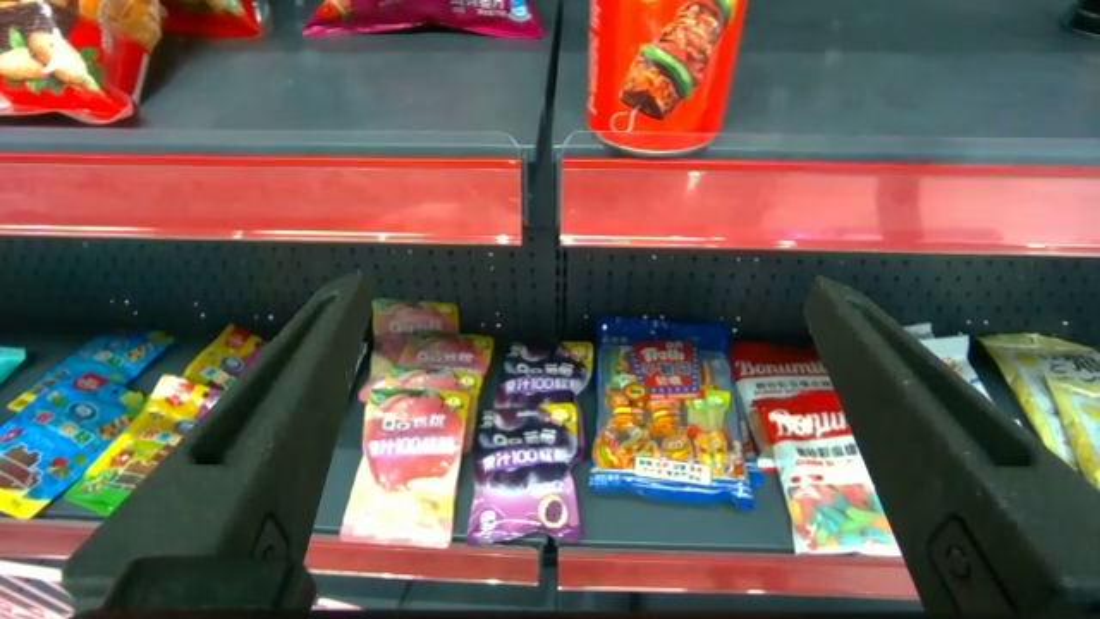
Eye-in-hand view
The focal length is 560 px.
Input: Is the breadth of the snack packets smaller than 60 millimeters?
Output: Nope.
